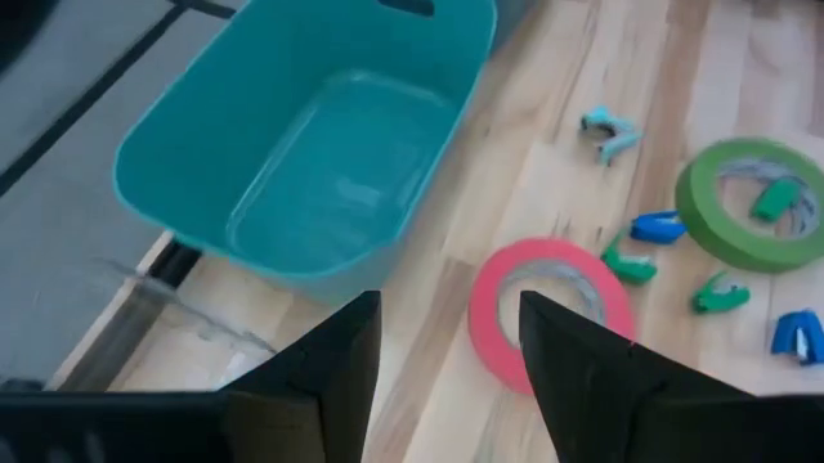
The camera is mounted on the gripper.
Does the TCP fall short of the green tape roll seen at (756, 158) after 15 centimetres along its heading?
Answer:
yes
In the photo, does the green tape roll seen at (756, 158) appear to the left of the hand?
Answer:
no
